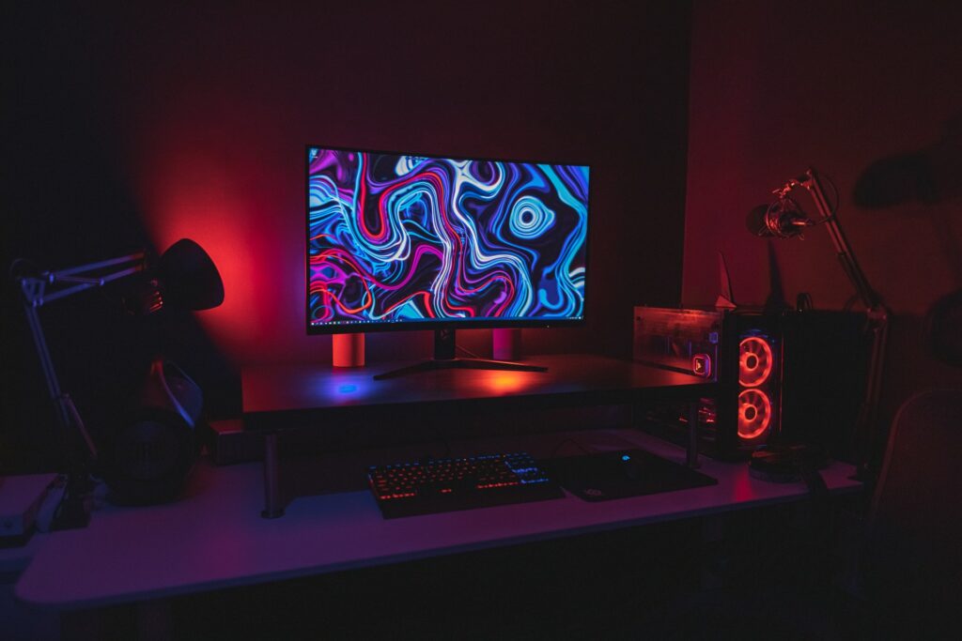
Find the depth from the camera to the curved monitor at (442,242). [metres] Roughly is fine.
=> 1.83 m.
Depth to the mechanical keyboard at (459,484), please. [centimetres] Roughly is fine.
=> 157 cm.
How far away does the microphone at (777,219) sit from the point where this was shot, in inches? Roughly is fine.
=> 75 in.
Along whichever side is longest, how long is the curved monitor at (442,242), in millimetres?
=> 685 mm.
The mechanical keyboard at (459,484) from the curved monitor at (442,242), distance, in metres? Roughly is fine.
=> 0.60 m.
